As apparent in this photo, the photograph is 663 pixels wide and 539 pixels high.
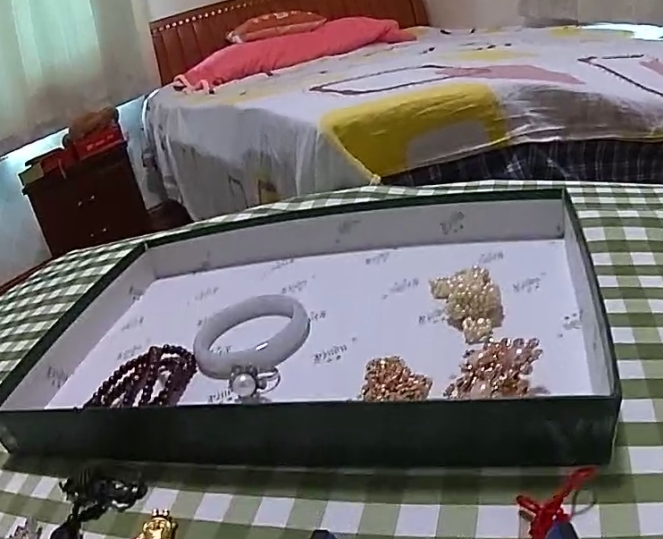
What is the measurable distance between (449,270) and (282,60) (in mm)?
1924

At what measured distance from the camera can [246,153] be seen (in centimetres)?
82.9

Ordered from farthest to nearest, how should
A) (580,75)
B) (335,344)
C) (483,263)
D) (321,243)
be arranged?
1. (580,75)
2. (321,243)
3. (483,263)
4. (335,344)

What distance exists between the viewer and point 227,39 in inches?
95.64

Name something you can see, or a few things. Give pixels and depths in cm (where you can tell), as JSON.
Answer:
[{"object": "dark green tray", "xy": [315, 439], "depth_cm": 20.4}, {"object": "white bangle", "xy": [254, 332]}, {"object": "bed", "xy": [502, 100], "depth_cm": 62.1}]

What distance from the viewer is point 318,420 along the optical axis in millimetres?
197

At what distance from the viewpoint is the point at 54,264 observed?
2.339ft

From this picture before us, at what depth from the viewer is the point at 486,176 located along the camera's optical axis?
636 mm

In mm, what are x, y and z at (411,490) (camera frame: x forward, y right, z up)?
(191, 29, -82)

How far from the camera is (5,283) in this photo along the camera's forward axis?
2349mm

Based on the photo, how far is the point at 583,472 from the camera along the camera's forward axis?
0.17m

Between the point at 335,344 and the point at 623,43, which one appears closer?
the point at 335,344

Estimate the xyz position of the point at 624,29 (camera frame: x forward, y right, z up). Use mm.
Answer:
(1592, 935, 908)

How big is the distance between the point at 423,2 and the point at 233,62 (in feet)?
4.12

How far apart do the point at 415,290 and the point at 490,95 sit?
15.56 inches

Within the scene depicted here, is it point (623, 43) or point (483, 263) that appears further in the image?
point (623, 43)

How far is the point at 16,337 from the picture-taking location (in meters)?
0.45

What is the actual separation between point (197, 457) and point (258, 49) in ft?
7.00
